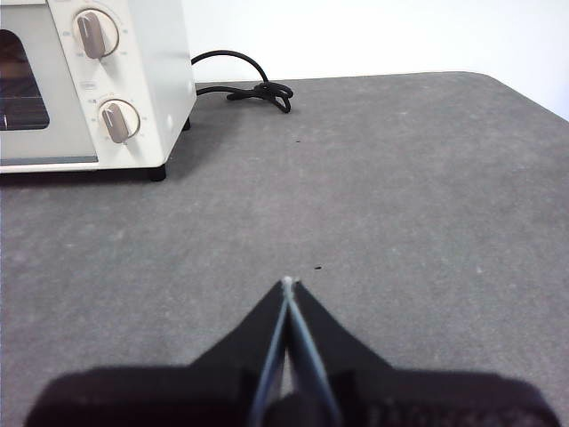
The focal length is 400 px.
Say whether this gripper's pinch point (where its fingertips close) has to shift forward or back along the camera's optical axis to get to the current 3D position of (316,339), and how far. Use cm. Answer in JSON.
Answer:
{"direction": "back", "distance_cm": 4.4}

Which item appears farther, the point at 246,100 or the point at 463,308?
the point at 246,100

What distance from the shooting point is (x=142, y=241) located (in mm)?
350

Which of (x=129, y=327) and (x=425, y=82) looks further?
(x=425, y=82)

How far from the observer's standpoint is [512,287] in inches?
11.67

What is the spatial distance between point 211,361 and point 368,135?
1.602 ft

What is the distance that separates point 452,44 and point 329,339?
793 millimetres

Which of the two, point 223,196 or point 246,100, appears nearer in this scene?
point 223,196

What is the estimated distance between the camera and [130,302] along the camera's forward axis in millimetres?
290

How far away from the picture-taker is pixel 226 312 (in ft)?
0.924

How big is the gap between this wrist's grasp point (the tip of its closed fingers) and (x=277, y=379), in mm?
34

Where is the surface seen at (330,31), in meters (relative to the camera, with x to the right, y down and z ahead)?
(0.069, -0.326, 0.725)

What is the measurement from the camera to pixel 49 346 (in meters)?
0.260

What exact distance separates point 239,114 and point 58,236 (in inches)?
13.01

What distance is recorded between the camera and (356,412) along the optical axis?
5.5 centimetres

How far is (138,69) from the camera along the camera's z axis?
0.354 m

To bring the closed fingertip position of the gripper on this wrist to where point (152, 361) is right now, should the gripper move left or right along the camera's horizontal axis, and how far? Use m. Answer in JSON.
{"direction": "left", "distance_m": 0.086}

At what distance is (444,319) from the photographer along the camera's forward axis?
273 mm

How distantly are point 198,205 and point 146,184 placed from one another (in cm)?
7.6

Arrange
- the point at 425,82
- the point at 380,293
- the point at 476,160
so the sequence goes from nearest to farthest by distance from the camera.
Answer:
the point at 380,293
the point at 476,160
the point at 425,82

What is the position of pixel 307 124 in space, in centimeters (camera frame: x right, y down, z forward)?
(2.2, -12.7, 57.4)

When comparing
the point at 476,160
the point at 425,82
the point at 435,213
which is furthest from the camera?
the point at 425,82

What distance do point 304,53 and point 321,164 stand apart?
366 mm

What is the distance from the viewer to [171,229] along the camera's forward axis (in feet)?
1.196

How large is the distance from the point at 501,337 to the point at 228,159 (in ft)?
1.111

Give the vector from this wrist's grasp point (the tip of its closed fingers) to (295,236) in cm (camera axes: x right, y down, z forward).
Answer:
(0.4, -0.5, 21.9)

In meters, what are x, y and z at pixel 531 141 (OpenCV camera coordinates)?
(0.299, -0.088, 0.504)
